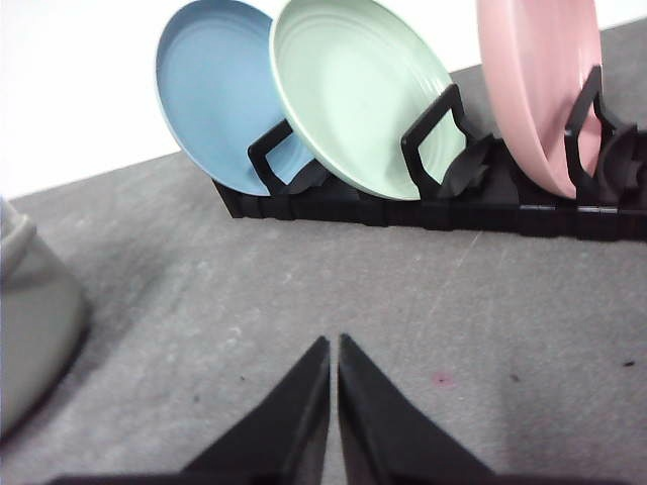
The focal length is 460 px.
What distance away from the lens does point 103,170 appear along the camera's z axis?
86.9 centimetres

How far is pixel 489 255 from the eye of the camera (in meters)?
0.32

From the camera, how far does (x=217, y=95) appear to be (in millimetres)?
464

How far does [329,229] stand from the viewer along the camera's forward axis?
1.380 ft

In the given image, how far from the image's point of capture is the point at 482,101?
0.55 meters

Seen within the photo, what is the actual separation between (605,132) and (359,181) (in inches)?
7.68

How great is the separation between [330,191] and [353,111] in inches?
3.79

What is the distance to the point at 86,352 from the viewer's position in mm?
387

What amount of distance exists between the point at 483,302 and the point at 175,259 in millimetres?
318

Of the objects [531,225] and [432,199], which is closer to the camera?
[531,225]

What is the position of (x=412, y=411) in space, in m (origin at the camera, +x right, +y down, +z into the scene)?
(0.015, 0.032, 0.085)

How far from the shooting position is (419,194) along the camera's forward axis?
14.15 inches

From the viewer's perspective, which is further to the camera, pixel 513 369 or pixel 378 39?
pixel 378 39

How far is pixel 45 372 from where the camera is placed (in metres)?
0.33

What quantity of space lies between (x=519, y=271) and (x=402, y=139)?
124mm

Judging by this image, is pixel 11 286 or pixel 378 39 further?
pixel 378 39

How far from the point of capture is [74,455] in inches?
11.55

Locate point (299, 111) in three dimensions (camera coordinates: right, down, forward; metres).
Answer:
(-0.025, -0.099, 0.348)

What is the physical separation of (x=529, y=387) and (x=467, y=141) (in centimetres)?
25.2

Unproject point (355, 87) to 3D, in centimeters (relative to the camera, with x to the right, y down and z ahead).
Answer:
(2.0, -13.7, 40.6)

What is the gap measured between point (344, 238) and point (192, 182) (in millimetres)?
338

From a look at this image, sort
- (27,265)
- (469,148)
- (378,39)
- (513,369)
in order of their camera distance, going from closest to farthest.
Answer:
(513,369)
(27,265)
(469,148)
(378,39)

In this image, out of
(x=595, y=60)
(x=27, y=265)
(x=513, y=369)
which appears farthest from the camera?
(x=595, y=60)
